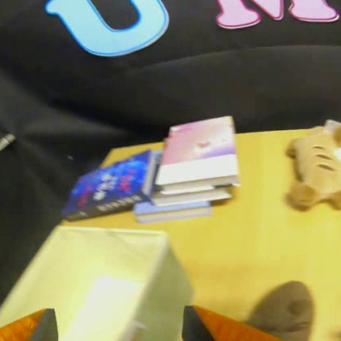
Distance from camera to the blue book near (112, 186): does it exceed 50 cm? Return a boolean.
true
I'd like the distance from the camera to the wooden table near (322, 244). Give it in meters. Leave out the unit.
0.378
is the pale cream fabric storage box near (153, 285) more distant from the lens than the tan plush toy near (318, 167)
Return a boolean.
false
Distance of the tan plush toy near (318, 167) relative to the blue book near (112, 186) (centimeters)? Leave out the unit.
46.6
